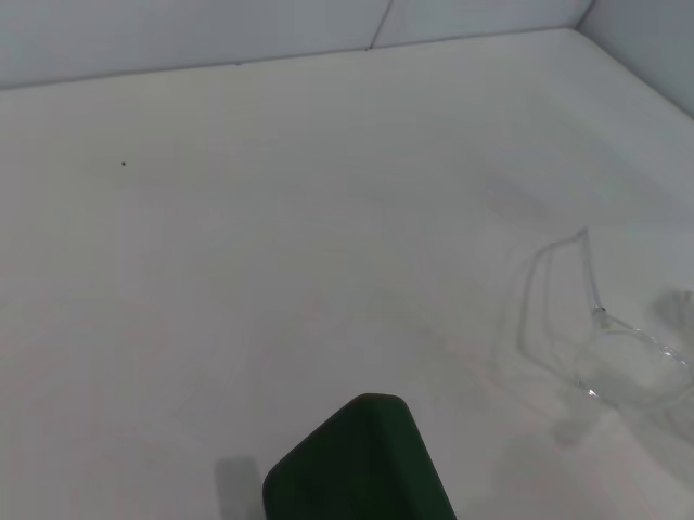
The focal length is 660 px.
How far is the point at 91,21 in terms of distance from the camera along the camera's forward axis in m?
0.37

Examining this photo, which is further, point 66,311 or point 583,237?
point 583,237

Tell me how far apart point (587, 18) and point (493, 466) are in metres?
0.68

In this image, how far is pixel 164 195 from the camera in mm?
356

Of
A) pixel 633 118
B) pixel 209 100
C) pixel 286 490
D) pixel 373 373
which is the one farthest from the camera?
pixel 633 118

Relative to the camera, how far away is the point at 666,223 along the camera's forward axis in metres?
0.57

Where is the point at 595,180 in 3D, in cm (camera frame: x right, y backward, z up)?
(22.0, -57.1, 7.1)

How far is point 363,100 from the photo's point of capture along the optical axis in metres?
0.51

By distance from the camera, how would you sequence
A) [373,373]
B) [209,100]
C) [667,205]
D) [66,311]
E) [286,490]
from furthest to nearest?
[667,205] → [209,100] → [373,373] → [66,311] → [286,490]

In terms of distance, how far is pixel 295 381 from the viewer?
30.7 cm

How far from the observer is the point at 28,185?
32.4cm

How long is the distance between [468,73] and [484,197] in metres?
0.19

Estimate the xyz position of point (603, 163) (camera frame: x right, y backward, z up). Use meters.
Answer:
(0.238, -0.601, 0.091)

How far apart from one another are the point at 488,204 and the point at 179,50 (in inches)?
9.27

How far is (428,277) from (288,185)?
0.10m

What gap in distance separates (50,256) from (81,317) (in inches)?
1.44

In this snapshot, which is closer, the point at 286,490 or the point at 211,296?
the point at 286,490

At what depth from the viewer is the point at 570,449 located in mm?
346

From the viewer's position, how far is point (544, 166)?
0.55 m

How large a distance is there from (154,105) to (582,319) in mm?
300

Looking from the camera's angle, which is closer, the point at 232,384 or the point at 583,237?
the point at 232,384

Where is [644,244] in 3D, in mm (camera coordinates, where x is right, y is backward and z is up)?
(241, -527, 15)

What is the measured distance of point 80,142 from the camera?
0.36 m
